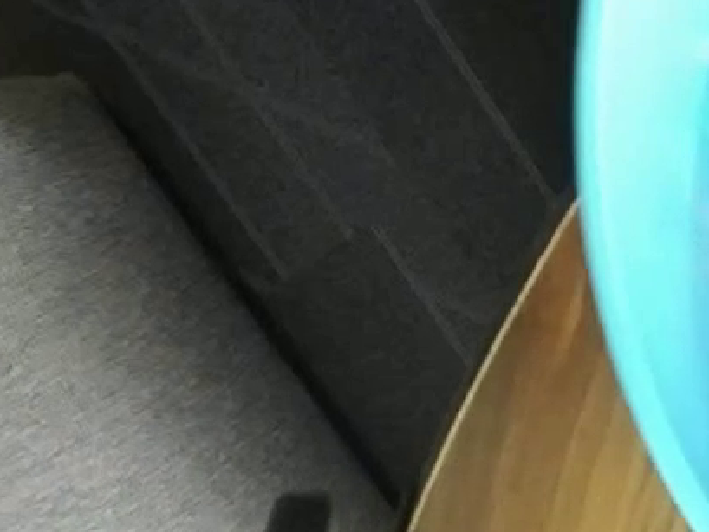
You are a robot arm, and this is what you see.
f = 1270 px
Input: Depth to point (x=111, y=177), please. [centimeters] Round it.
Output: 107
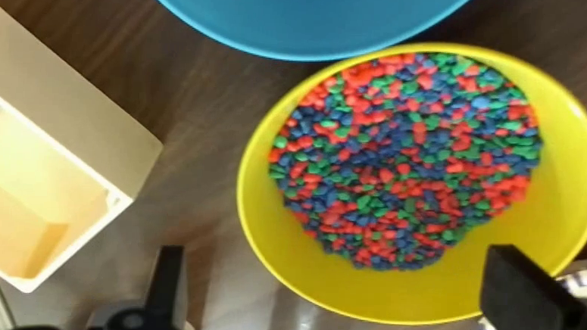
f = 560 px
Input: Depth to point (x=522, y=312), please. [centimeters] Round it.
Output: 14
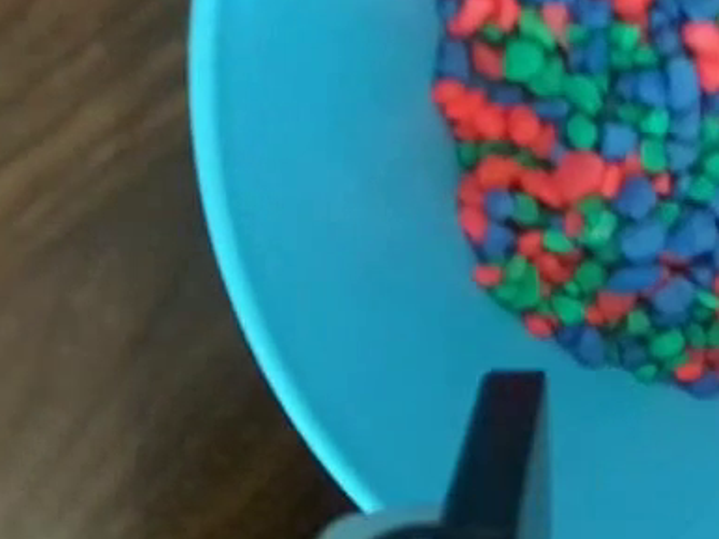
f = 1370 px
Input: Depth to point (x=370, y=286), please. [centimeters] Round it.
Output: 21
